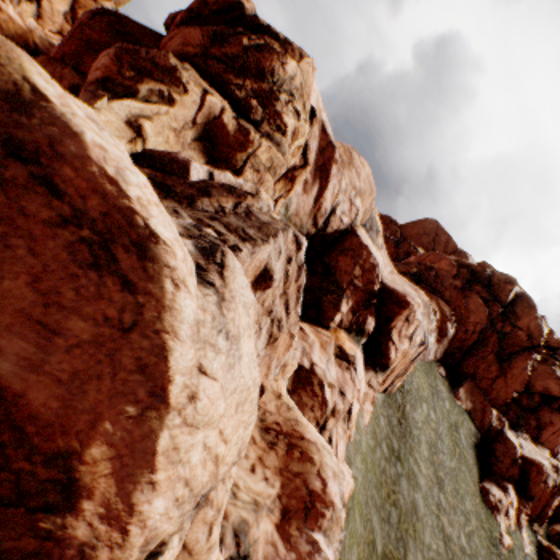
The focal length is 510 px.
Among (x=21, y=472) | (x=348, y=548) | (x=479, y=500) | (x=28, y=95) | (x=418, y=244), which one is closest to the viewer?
(x=21, y=472)

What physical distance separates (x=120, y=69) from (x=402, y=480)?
1029 inches

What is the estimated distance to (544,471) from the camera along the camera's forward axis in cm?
4693

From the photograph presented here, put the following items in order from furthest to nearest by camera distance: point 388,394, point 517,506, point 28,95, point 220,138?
point 517,506, point 388,394, point 220,138, point 28,95

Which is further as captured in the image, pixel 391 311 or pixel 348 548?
pixel 391 311

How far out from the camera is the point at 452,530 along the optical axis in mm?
33434

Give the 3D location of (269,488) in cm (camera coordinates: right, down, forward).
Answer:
(-31, 647, 1500)

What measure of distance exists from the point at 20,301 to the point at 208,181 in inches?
341

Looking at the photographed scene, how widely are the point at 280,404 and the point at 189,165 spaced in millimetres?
9695

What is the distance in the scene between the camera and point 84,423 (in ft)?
12.6

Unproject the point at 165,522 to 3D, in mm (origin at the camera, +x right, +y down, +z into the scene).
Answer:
(-949, 2019, 4028)

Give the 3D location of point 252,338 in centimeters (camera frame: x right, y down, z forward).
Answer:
(-30, 68, 569)

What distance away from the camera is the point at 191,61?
16.3m

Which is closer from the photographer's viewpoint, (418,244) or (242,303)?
(242,303)

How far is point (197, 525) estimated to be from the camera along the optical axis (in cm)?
608

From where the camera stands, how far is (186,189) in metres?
11.0

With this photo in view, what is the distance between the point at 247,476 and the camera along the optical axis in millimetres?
14840

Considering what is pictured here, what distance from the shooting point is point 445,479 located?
36.3 meters

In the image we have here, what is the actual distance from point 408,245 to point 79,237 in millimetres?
59126

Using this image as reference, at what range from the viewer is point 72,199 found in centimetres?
427

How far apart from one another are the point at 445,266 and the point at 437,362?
35.7ft

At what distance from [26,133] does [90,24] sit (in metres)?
18.3
